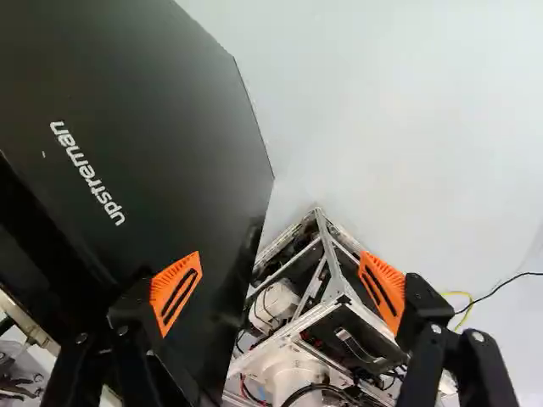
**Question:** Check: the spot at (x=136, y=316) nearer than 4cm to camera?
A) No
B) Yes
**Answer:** A) No

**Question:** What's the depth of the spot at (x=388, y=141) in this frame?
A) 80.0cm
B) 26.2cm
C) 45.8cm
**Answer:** A) 80.0cm

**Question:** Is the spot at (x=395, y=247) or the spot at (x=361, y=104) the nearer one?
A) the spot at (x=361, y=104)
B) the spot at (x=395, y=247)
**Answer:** A) the spot at (x=361, y=104)

